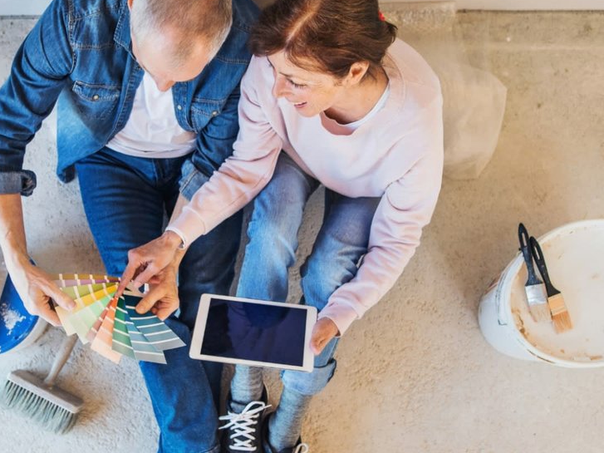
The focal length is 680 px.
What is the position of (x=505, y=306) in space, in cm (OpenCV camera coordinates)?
(42, 16, 143)

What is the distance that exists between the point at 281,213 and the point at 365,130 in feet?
0.93

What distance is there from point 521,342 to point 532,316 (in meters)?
0.07

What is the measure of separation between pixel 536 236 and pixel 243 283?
758 mm

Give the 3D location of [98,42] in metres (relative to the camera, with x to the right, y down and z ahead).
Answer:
(-0.37, -0.33, 1.20)

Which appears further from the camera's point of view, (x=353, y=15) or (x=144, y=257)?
(x=144, y=257)

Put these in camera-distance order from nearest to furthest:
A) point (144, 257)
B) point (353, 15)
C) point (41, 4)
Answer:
point (353, 15) → point (144, 257) → point (41, 4)

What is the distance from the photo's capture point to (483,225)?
1693mm

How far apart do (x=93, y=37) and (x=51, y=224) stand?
0.61 m

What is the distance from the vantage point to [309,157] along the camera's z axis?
133 centimetres

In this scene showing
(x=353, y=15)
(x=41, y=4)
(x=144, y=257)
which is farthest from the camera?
(x=41, y=4)

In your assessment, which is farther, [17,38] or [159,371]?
[17,38]

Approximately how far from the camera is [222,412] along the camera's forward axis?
1556mm

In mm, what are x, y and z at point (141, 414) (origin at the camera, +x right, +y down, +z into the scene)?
(-370, 432, 1560)

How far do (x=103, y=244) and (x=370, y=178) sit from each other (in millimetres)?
578

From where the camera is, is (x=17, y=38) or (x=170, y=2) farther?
(x=17, y=38)

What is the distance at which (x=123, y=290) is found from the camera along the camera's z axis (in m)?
1.27

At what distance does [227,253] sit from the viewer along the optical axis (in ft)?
4.77

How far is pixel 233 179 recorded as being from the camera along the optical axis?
52.7 inches

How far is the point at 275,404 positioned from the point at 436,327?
0.42 meters

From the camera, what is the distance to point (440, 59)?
1.68 m

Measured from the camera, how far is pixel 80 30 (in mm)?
1182

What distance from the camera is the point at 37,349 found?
158cm
